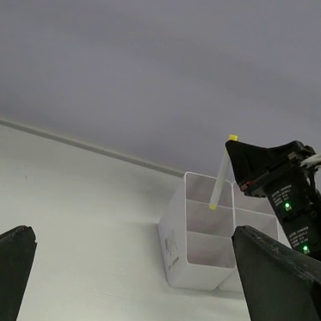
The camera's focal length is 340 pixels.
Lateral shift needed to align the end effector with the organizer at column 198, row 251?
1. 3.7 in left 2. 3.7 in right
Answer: 2. 3.7 in right
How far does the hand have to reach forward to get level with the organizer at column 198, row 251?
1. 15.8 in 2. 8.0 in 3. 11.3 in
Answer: 2. 8.0 in
